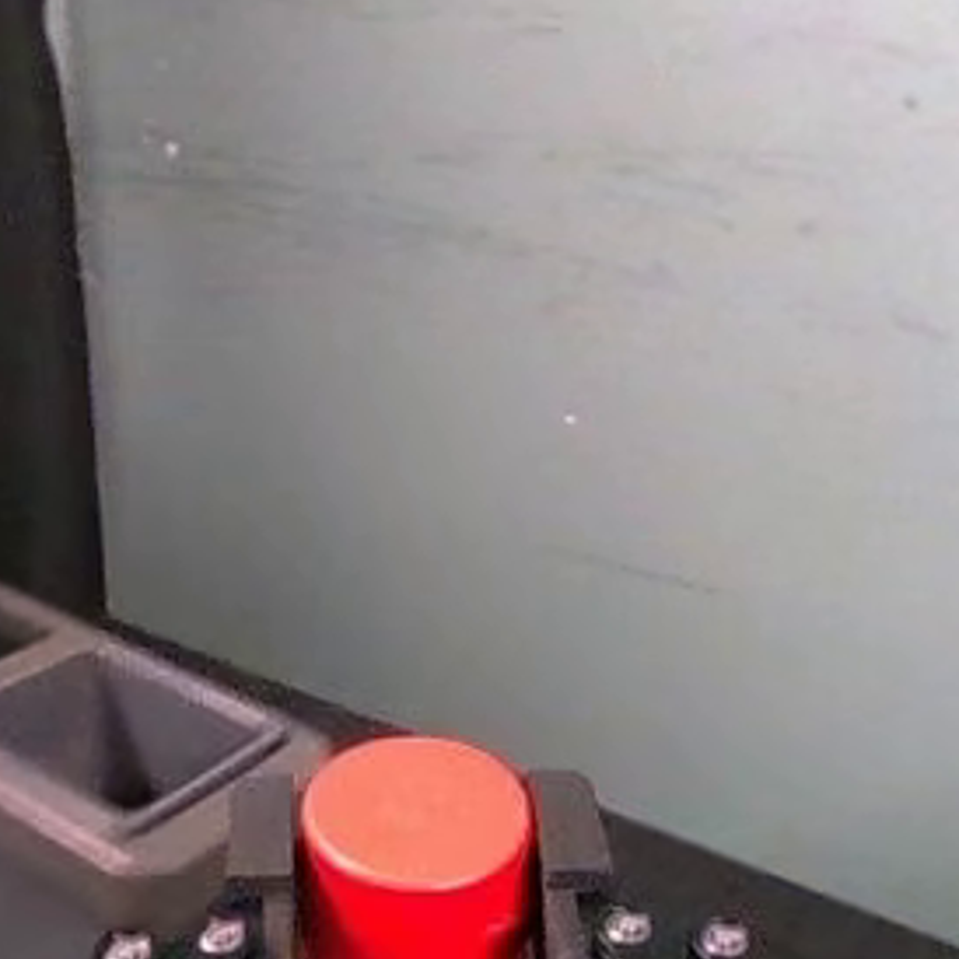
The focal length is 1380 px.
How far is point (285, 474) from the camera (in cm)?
101.1
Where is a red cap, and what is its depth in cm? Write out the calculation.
Pixel: (418, 855)
Endpoints: (302, 889), (533, 889)
Apparent size = 533 - 302 = 231 px
Physical size: about 2.4 cm
Distance = focal length * physical size / apparent size = 1380 * 2.4 / 231 = 14.3 cm
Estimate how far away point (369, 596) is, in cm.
99.3
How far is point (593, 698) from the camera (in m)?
0.899
